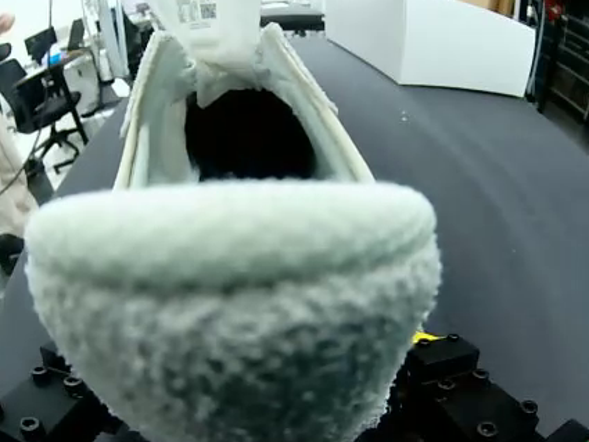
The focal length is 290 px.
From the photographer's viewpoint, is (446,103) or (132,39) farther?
(132,39)

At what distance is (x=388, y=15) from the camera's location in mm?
329

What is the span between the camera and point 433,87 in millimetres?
373

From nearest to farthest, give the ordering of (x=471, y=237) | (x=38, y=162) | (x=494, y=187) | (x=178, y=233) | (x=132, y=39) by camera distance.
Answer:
(x=178, y=233) → (x=471, y=237) → (x=494, y=187) → (x=38, y=162) → (x=132, y=39)

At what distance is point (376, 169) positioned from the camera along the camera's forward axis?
21.5 centimetres

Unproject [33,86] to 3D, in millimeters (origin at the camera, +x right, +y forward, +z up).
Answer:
(-1827, 1301, 978)

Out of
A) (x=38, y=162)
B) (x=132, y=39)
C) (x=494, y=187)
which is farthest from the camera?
(x=132, y=39)

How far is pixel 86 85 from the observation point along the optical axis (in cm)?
176.3

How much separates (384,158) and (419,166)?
0.096 feet

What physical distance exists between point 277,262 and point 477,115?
0.392 metres

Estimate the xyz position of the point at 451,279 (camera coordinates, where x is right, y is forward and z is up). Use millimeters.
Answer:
(88, 144, -32)

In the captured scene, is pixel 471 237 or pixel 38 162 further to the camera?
pixel 38 162

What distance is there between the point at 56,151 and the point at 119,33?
3.547 feet

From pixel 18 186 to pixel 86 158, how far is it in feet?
3.996

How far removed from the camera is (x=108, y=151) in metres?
0.246

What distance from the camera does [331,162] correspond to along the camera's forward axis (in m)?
0.087

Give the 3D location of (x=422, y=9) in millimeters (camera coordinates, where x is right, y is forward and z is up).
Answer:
(177, 285, 274)

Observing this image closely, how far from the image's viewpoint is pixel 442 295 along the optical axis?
137mm

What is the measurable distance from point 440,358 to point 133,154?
0.108 meters

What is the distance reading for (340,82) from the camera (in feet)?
1.187

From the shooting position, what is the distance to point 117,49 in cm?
150.9

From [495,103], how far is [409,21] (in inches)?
7.65

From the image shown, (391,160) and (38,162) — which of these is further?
(38,162)
